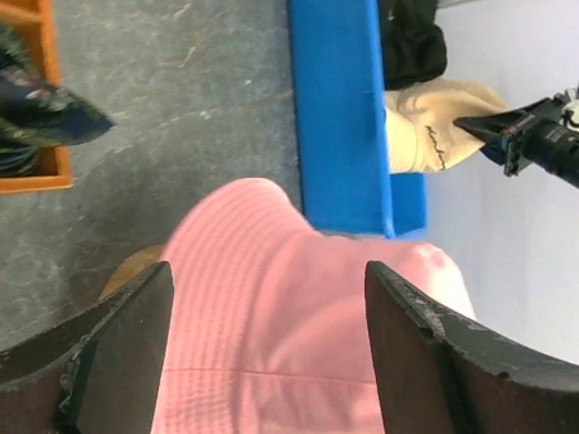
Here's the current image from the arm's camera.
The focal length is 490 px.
How far is the spot at pixel (403, 22) to the spot at pixel (327, 86)? Use cm. Just the number.
19.8
The spot at pixel (312, 274) — depth? Use cm. Just the number.
27.9
Where along the depth axis is the spot at pixel (403, 22), counting from the camera? Use cm. Just the number.
74.3
How far is the spot at pixel (424, 427) from where the picture was taken? Use cm. Just the number.
9.3
